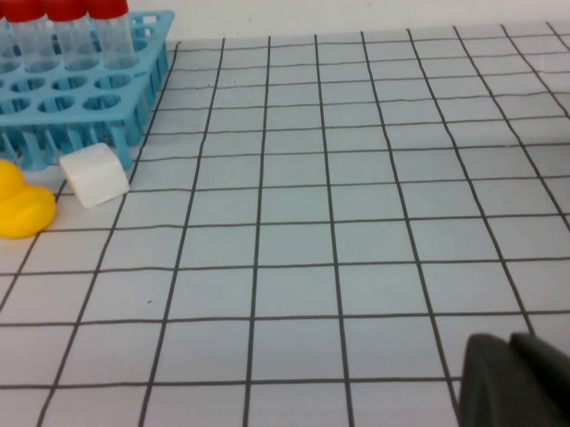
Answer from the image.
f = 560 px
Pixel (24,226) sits 33.4 cm from the camera.
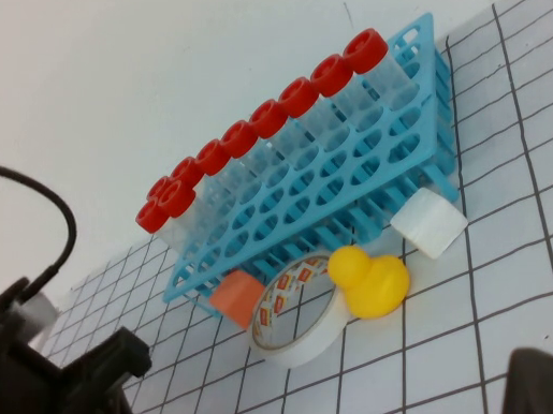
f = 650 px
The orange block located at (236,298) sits 47.0 cm from the camera.
